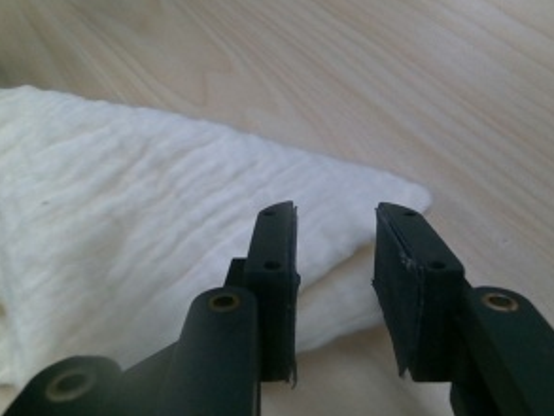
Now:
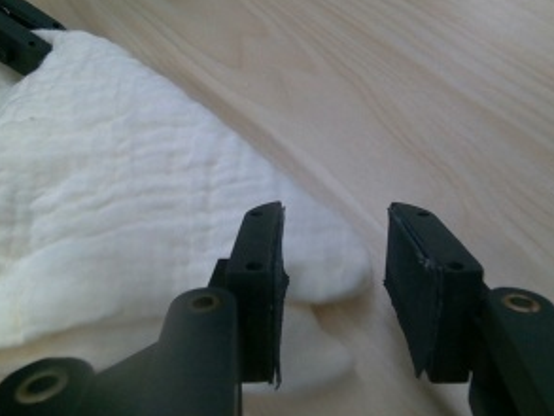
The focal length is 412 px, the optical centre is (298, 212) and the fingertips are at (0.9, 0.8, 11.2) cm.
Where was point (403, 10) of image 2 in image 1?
[364, 47]
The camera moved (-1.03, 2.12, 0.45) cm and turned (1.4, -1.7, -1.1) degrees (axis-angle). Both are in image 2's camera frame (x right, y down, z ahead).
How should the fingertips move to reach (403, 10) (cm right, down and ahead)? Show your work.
In image 1: (364, 47)
Lens distortion: small
With the camera's turn undone = (364, 47) rotated by (-1.4, 1.7, 1.1) degrees = (379, 59)
Parallax in y = 59 - 10 = 49 px
Pixels from centre = 59 - 212 = -153 px
Depth = (focal length * move down - pixels from centre * move ahead) / parallax = (412 * 2.12 - (-153) * 0.45) / 49 = (873.44 - (-68.85)) / 49 = 942.29 / 49 = 19.2 cm
Right of the camera = (x - centre x) * depth / focal length = (403 - 298) * 19.2 / 412 = 4.9 cm
Down from the camera = (y - centre y) * depth / focal length = (10 - 212) * 19.2 / 412 = -9.4 cm
From the fingertips = (right, down, depth) - fingertips = (4.9, -9.4, 19.2) - (0.9, 0.8, 11.2) = (4.0, -10.2, 8.0) cm
Between the fingers? no
